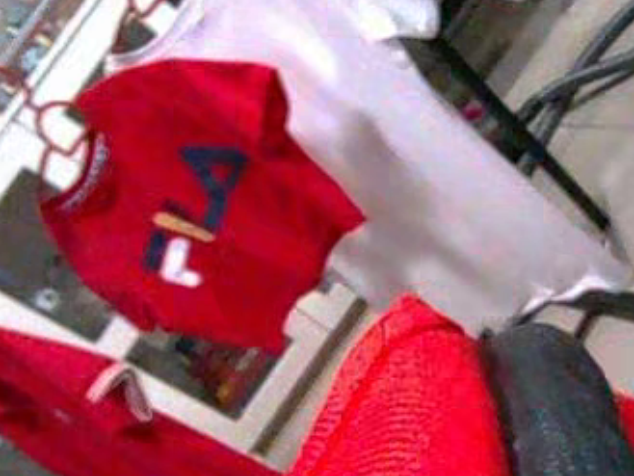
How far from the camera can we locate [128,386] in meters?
0.840

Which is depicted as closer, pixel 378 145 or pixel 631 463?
pixel 631 463

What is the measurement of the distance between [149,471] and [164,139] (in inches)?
16.00

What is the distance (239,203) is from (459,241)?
327mm

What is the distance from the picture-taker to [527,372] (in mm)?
71

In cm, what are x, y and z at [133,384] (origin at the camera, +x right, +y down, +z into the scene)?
(-19.2, 15.7, 84.2)

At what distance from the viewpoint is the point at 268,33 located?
0.946m

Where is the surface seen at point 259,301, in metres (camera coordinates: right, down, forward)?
(-0.071, 0.082, 0.998)

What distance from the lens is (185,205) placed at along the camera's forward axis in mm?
950

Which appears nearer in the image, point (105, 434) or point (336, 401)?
point (336, 401)

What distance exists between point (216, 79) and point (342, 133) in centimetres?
20.0

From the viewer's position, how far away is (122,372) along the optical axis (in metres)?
0.828

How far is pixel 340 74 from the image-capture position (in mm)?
955

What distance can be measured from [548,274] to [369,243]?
264 mm

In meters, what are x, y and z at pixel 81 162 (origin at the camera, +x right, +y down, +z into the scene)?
(-0.272, -0.085, 0.962)

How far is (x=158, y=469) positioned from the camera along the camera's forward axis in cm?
95.8

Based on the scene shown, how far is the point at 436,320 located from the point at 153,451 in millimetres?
902

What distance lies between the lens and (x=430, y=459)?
60 millimetres

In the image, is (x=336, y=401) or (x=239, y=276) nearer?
(x=336, y=401)

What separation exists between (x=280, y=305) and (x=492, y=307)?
0.345 meters

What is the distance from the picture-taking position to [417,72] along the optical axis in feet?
3.076
